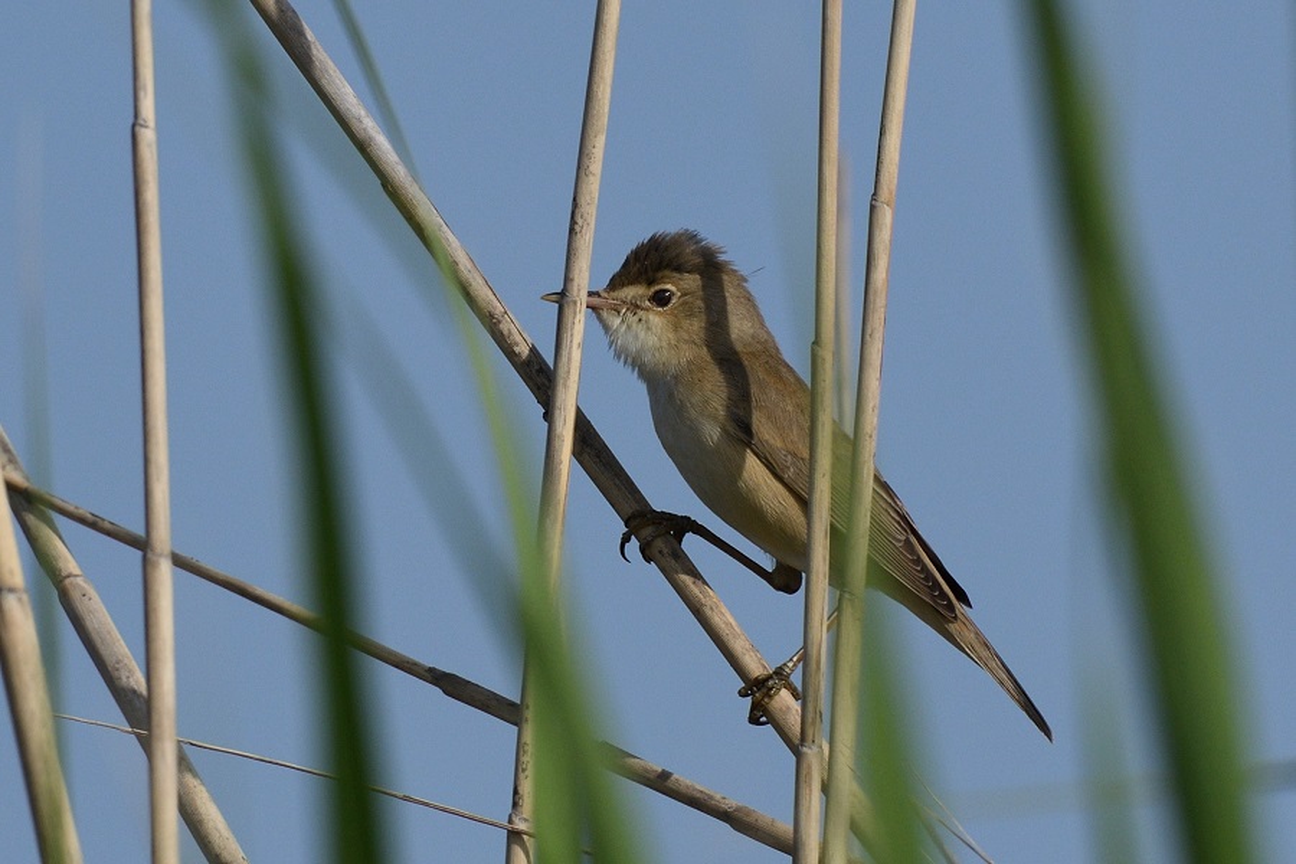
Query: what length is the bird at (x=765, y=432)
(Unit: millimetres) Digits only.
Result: 122
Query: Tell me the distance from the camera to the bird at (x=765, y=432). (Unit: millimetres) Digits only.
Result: 409
